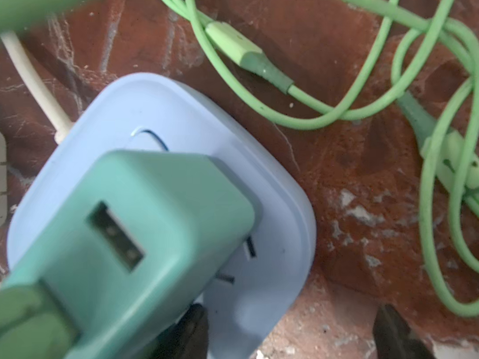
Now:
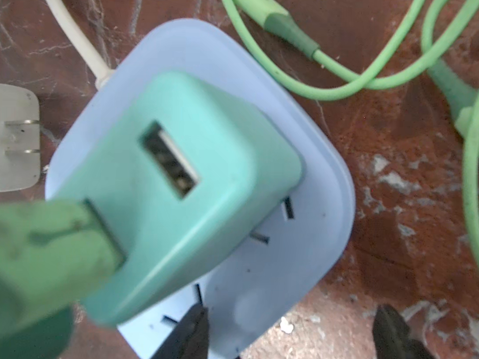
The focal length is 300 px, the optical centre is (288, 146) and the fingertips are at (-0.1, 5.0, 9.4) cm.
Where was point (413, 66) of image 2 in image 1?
[383, 98]
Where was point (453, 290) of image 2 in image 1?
[417, 316]
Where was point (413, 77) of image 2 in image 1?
[383, 108]
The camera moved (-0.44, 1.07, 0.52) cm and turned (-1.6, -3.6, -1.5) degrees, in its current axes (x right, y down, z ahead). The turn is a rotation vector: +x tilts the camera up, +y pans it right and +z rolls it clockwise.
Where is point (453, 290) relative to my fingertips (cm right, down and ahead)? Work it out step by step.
In image 1: (417, 316)
Lens distortion: small
Corrected for the turn = (417, 316) rotated by (1.6, 3.6, 1.5) degrees = (433, 313)
Shift in y = 313 - 290 = 23 px
Pixels from centre = 313 - 146 = 167 px
Depth = (focal length * move down - pixels from centre * move ahead) / shift = (300 * 1.07 - 167 * 0.52) / 23 = (321 - 86.84) / 23 = 234.16 / 23 = 10.2 cm
Right of the camera ~ 5.7 cm
Down from the camera ~ 4.6 cm
From the fingertips = (right, down, depth) - fingertips = (5.7, 4.6, 10.2) - (-0.1, 5.0, 9.4) = (5.8, -0.4, 0.8) cm
Between the fingers? no
